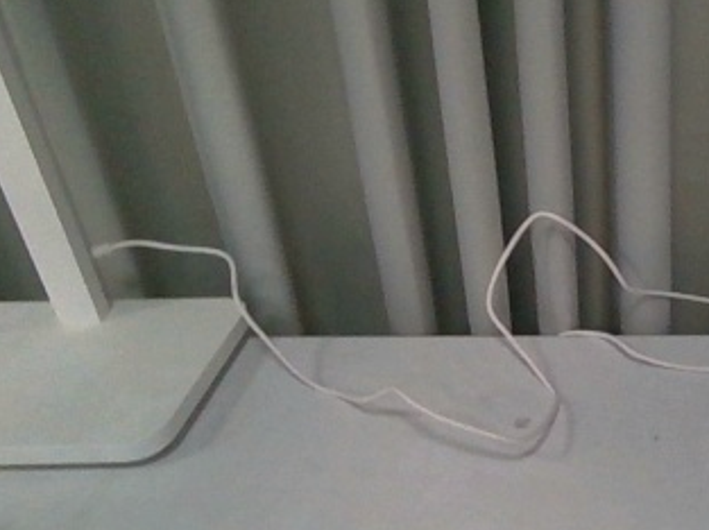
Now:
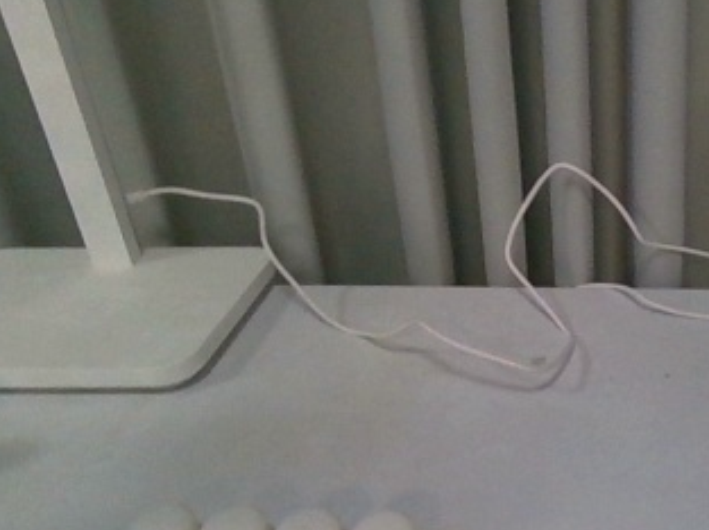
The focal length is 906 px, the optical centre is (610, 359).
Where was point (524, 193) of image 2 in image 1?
[504, 241]
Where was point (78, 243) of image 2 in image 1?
[42, 297]
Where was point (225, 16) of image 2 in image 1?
[187, 65]
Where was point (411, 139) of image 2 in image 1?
[385, 185]
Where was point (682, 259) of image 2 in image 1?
[670, 303]
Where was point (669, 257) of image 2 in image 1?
[655, 302]
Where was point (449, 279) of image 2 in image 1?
[430, 326]
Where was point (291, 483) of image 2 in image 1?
out of view
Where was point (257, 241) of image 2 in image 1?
[228, 292]
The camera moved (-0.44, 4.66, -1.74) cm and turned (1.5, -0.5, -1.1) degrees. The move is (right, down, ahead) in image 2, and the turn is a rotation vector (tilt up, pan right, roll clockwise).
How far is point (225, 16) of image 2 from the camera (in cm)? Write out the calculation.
Match in image 1: (187, 65)
Lens distortion: small
With the camera's turn undone = (187, 65) rotated by (-1.5, 0.5, 1.1) degrees = (205, 84)
Shift in y = 84 - 16 = 68 px
Pixels from centre = 84 - 359 = -275 px
Depth = (focal length * move down - pixels from centre * move ahead) / shift = (906 * 4.66 - (-275) * (-1.74)) / 68 = (4221.96 - 478.5) / 68 = 3743.46 / 68 = 55.1 cm
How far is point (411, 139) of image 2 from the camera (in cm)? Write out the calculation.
Match in image 1: (385, 185)
Lens distortion: small
With the camera's turn undone = (385, 185) rotated by (-1.5, 0.5, 1.1) degrees = (398, 206)
Shift in y = 206 - 139 = 67 px
Pixels from centre = 206 - 359 = -153 px
Depth = (focal length * move down - pixels from centre * move ahead) / shift = (906 * 4.66 - (-153) * (-1.74)) / 67 = (4221.96 - 266.22) / 67 = 3955.74 / 67 = 59.0 cm
